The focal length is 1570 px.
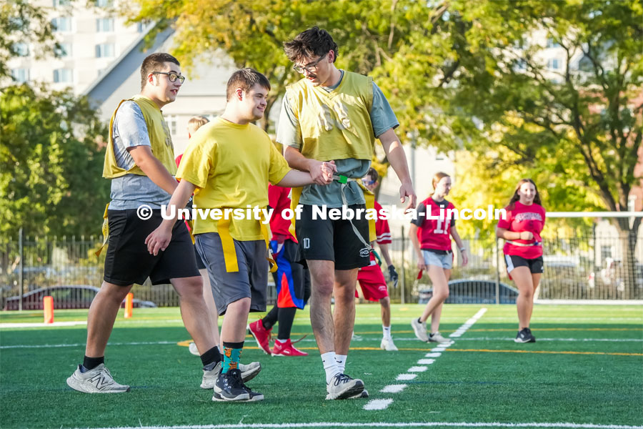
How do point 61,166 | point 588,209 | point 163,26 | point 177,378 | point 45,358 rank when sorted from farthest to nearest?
point 61,166, point 588,209, point 163,26, point 45,358, point 177,378

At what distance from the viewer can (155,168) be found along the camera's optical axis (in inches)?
381

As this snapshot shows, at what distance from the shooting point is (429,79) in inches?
1713

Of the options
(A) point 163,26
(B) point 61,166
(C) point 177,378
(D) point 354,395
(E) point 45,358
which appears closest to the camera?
(D) point 354,395

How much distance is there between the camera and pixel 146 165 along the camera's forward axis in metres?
9.69

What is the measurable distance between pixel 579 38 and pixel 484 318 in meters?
22.5

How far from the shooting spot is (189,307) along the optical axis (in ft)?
32.9

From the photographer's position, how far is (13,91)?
167 feet

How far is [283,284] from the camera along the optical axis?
605 inches

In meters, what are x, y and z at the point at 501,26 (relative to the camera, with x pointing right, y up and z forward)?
(4.82, 5.03, 41.84)

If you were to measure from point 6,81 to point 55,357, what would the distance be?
127 feet

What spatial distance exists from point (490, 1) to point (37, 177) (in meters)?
30.4

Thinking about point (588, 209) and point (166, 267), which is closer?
point (166, 267)

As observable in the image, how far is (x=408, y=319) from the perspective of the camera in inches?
1047

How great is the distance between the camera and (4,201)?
6626cm

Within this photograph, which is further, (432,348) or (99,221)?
(99,221)

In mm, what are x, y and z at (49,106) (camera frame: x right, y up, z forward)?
(-9135, 3637, 52607)

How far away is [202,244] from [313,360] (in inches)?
191

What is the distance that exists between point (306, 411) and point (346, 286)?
5.71 feet

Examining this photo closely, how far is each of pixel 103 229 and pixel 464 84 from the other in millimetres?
37457

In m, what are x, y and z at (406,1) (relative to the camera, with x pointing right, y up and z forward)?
(2.31, 5.83, 42.77)

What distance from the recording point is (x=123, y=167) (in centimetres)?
1012

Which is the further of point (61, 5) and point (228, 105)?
point (61, 5)
